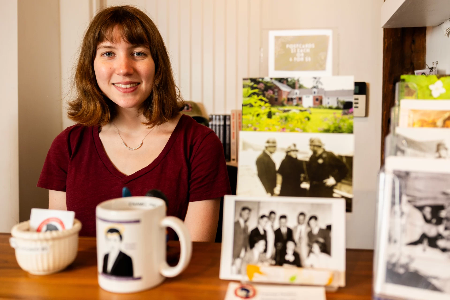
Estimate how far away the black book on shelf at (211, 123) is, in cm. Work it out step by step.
Endpoints: (211, 114), (213, 130)
Actual size ≈ 11.9 cm
Size in pixels = √((213 − 211)² + (130 − 114)²) = 16 px
Focal length ≈ 360 px
Depth = focal length × actual size ÷ size in pixels = 360 × 11.9 ÷ 16 = 267.8 cm
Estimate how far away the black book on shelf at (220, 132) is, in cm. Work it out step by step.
Endpoints: (222, 114), (222, 145)
Actual size ≈ 22.0 cm
Size in pixels = 145 − 114 = 31 px
Depth = focal length × actual size ÷ size in pixels = 360 × 22.0 ÷ 31 = 255.5 cm
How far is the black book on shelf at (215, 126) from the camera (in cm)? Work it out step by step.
Endpoints: (219, 115), (218, 136)
Actual size ≈ 15.6 cm
Size in pixels = √((219 − 218)² + (136 − 115)²) = 21 px
Depth = focal length × actual size ÷ size in pixels = 360 × 15.6 ÷ 21 = 267.4 cm
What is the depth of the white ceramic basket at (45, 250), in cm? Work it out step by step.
Endpoints: (9, 242), (78, 242)
Actual size ≈ 10.9 cm
Size in pixels = 78 − 9 = 69 px
Depth = focal length × actual size ÷ size in pixels = 360 × 10.9 ÷ 69 = 56.9 cm
